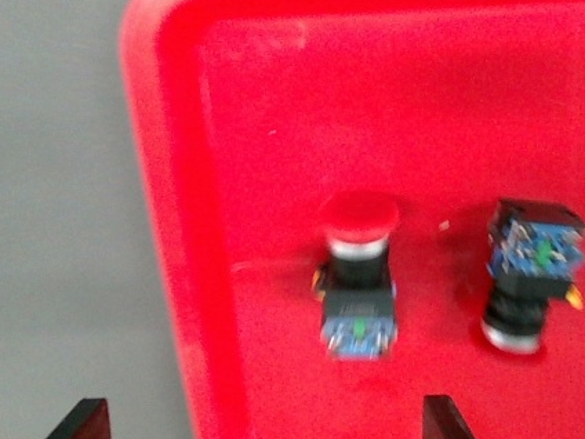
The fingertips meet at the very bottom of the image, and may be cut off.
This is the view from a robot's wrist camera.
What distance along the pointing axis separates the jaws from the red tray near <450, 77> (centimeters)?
7.9 centimeters
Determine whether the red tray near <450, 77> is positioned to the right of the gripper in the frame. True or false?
True
